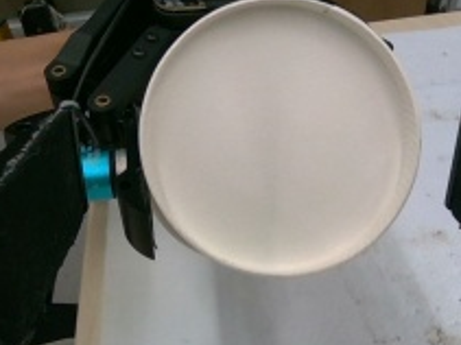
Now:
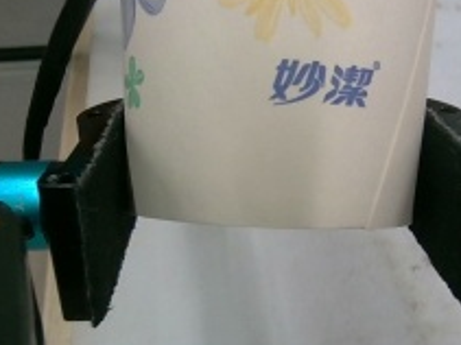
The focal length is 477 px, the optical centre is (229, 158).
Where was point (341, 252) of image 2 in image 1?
out of view
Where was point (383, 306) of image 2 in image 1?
out of view
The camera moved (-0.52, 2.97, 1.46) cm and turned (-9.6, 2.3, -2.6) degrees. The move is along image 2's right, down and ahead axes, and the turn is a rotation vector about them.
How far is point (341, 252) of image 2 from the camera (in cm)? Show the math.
Match in image 1: out of view, so can't triangulate
Estimated depth: about 22.2 cm
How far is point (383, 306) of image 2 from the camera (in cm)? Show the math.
Match in image 1: out of view, so can't triangulate
Estimated depth: about 20.3 cm
